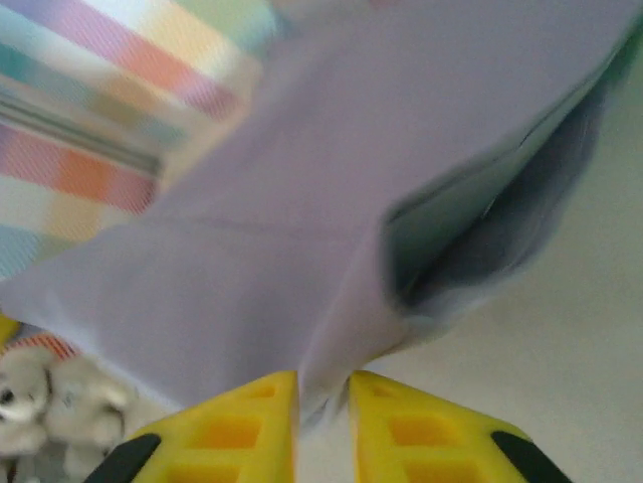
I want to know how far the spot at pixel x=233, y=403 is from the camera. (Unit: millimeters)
Roughly 75 millimeters.
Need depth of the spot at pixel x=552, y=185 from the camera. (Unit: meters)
The depth is 0.252 meters.
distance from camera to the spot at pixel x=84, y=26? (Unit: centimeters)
Depth: 50.9 centimeters.
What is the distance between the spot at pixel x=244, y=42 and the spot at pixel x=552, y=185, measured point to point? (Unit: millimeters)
Around 421 millimeters.
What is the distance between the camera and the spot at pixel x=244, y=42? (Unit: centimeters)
Roughly 51.1 centimeters from the viewpoint.
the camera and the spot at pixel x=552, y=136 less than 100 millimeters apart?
no
